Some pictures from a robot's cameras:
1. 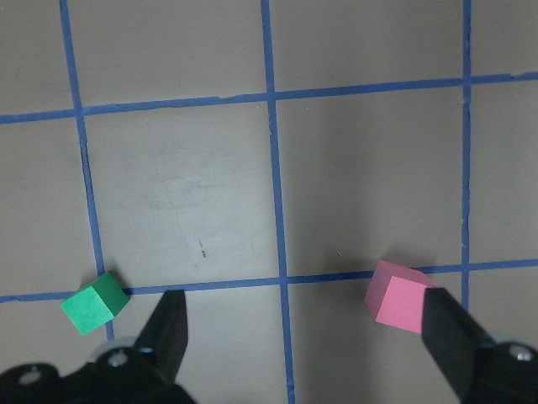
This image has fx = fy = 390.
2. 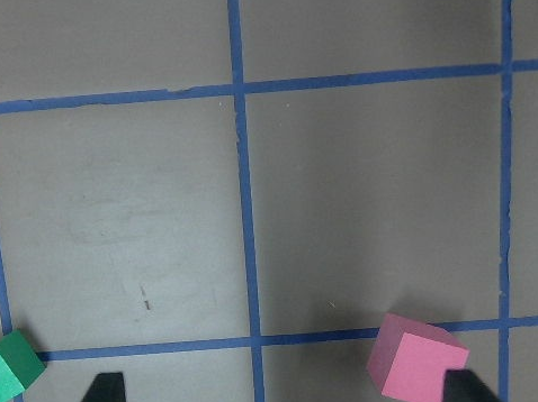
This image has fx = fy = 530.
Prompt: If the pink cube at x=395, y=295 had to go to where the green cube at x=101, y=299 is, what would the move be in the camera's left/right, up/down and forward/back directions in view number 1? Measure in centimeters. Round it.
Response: left 35 centimetres / down 1 centimetre / forward 1 centimetre

